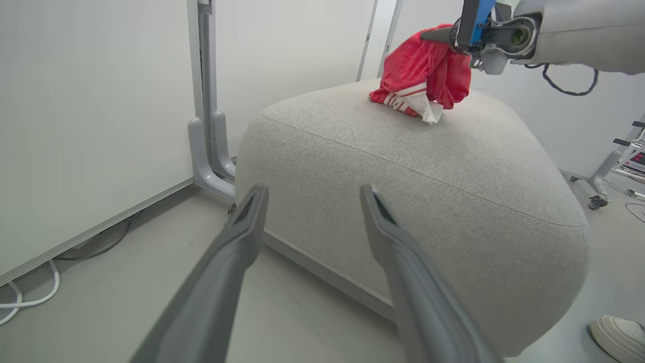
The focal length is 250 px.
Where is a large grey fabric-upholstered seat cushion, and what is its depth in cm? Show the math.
Position in the image: (403, 166)
Endpoints: (241, 143), (588, 256)
Apparent span = √((588 - 241)² + (256 - 143)²) = 365 px
Physical span ≈ 52.1 cm
Depth = focal length · physical span / apparent span = 250 · 52.1 / 365 = 35.7 cm
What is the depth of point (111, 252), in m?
0.520
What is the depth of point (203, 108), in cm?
61.9
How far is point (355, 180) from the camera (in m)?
0.350
